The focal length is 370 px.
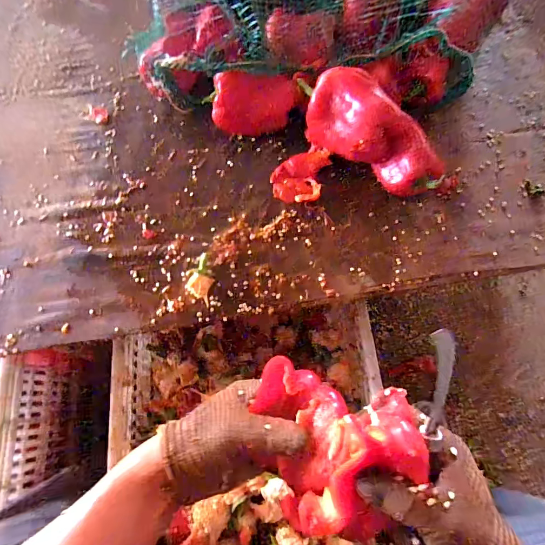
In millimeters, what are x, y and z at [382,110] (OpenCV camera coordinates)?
(136, -200, 455)

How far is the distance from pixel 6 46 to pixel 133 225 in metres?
0.437

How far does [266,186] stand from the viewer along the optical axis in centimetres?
53.1

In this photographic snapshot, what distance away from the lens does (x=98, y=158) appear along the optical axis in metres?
0.553

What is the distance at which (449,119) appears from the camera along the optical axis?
52.9 centimetres

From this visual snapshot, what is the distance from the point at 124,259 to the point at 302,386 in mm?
321

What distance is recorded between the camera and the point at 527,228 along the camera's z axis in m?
0.503

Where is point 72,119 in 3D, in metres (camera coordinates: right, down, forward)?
(-0.317, -0.243, 0.582)

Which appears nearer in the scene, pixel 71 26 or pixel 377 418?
pixel 377 418

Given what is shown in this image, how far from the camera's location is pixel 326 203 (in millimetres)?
516

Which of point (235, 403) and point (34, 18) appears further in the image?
point (34, 18)

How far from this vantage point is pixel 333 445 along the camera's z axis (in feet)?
0.915

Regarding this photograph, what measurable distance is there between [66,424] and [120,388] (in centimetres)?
23.2

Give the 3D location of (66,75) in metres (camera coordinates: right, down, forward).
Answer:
(-0.342, -0.327, 0.610)

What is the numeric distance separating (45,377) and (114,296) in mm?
254

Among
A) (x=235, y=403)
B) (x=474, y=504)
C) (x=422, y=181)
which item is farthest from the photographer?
(x=422, y=181)

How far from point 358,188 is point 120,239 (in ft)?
1.110

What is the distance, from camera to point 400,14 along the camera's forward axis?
1.602 ft

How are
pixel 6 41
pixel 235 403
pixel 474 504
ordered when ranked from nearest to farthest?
pixel 474 504, pixel 235 403, pixel 6 41

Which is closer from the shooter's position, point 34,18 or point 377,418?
point 377,418

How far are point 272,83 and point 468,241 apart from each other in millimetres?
351

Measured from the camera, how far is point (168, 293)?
1.586 feet

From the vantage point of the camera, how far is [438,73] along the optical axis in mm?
507
